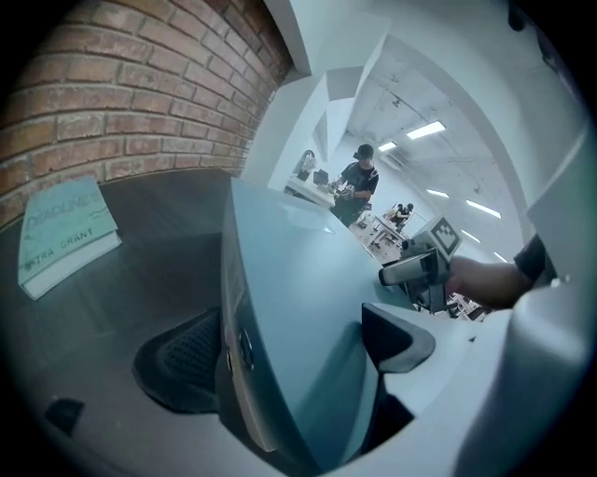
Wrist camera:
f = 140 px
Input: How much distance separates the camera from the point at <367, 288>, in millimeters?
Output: 117
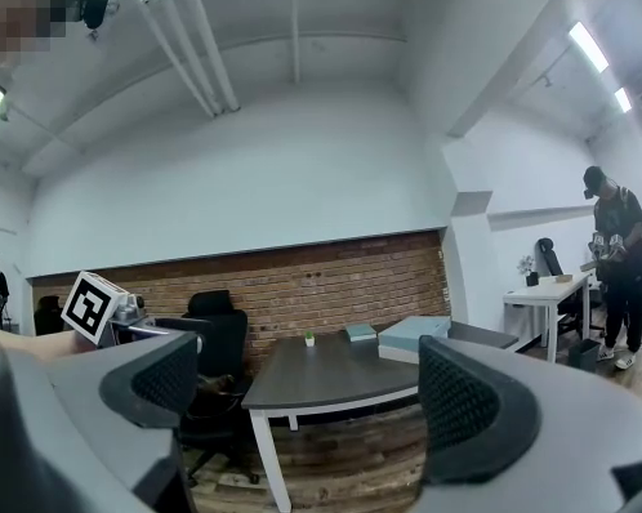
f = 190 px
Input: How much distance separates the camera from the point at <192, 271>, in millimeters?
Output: 1363
